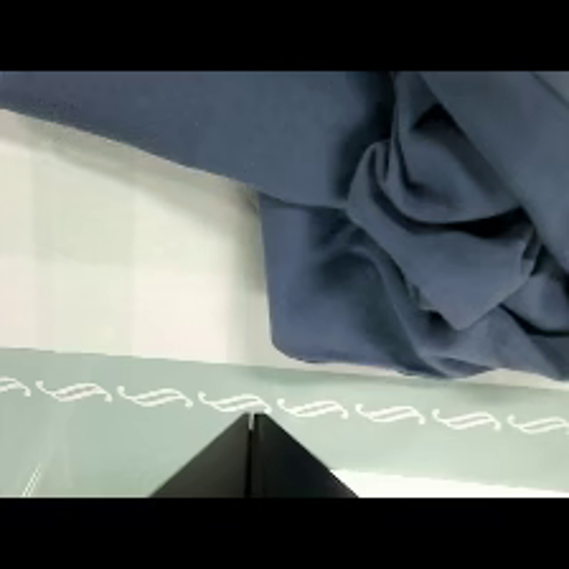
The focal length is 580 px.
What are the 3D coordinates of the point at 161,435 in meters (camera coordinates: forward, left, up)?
(0.293, 0.043, -0.060)

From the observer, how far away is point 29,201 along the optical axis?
0.250 m

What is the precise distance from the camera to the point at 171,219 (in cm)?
25.5

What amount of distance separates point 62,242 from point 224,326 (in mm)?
83

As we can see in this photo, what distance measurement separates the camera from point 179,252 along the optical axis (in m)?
0.261

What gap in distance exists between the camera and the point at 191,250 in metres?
0.261

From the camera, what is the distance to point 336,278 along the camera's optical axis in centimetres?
25.8

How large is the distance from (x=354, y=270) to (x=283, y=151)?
6.2 centimetres

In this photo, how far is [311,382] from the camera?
286 mm

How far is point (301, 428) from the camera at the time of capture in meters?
0.295

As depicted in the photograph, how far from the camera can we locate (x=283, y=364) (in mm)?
283

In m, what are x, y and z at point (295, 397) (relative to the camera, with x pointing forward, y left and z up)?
(0.289, -0.024, -0.040)

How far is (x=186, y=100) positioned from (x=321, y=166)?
5.8 cm

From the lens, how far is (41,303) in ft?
0.881

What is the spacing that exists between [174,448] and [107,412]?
1.49 inches

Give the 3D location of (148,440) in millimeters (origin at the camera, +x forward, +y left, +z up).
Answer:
(293, 50, -63)

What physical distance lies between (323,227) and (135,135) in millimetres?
85

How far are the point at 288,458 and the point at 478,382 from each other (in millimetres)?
173
